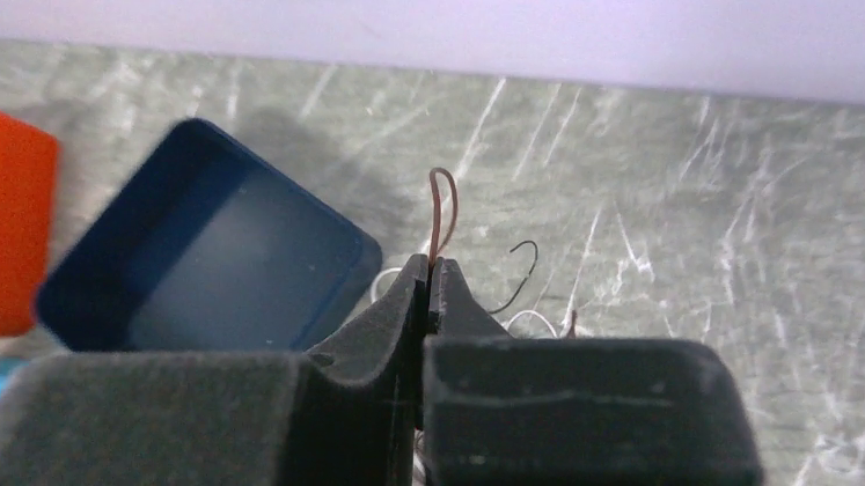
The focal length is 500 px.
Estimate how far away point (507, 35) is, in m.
0.37
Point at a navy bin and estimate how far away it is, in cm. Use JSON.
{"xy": [219, 265], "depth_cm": 40.3}
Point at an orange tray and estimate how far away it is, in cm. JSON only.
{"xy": [4, 149], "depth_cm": 40.0}
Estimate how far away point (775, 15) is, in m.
0.31
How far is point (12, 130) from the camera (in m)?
0.41
